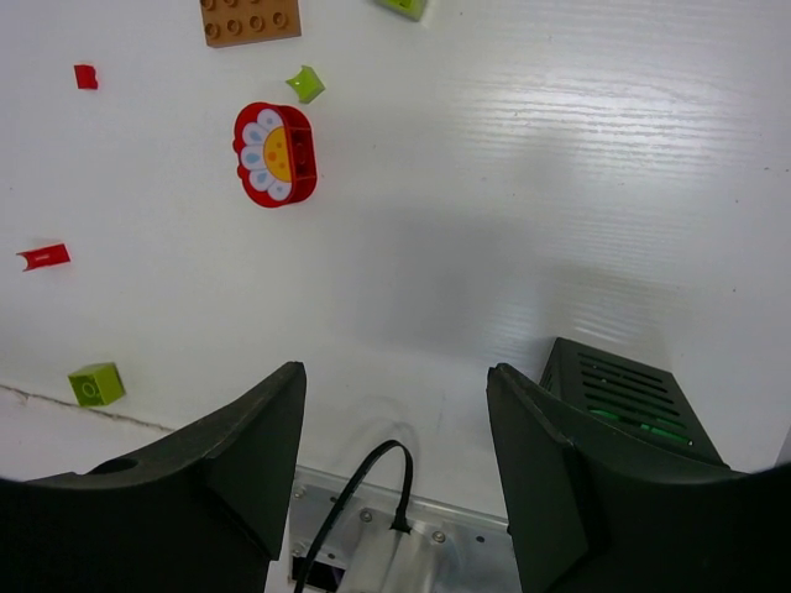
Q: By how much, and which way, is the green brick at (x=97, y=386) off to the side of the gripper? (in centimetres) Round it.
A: left 26 cm
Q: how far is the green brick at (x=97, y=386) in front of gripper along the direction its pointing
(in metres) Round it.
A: 0.14 m
